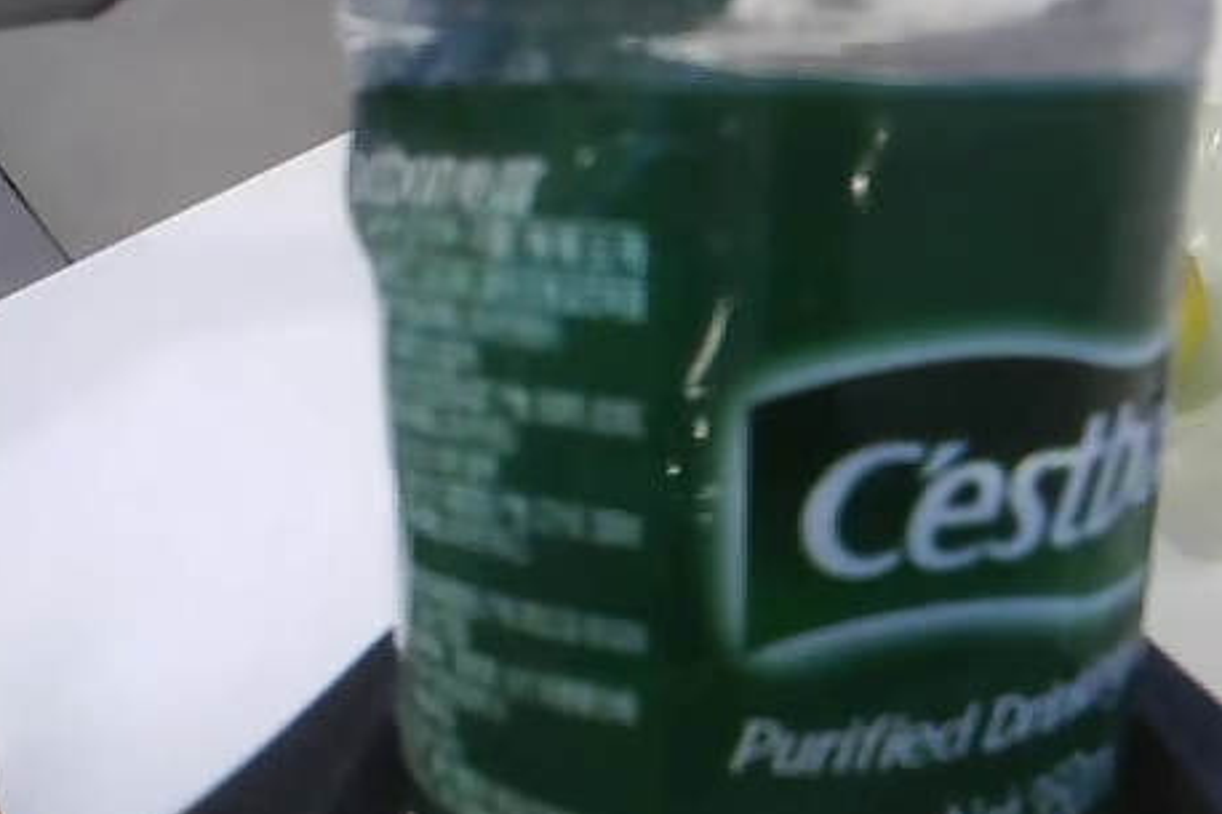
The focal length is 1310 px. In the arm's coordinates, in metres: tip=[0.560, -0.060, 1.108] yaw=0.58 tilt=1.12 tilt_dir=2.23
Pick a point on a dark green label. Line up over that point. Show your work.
Dark green label: pixel (785, 532)
Spot straight below the gripper: (747, 650)
Error right in the image: about 0.010 m
Error up in the image: about -0.017 m, after correcting for the viewing angle (in raw pixels, the point is above the landing spot)
Image right, in the arm's axes = (cos(yaw), sin(yaw)) = (cos(0.58), sin(0.58)) = (0.836, 0.548)
Image up, in the arm's axes = (-sin(yaw), cos(yaw)) = (-0.548, 0.836)
Move = error right * image right + error up * image up = 0.010 * (0.836, 0.548) + (-0.017) * (-0.548, 0.836) = (0.018, -0.009) m
Goal = tip + move = (0.560, -0.060) + (0.018, -0.009) = (0.578, -0.069) m
Distance to move = sqrt(0.018^2 + (-0.009)^2) = 0.02012 m
Lined up before the move (within 0.02 m)? 0.02012 >= 0.02, so no
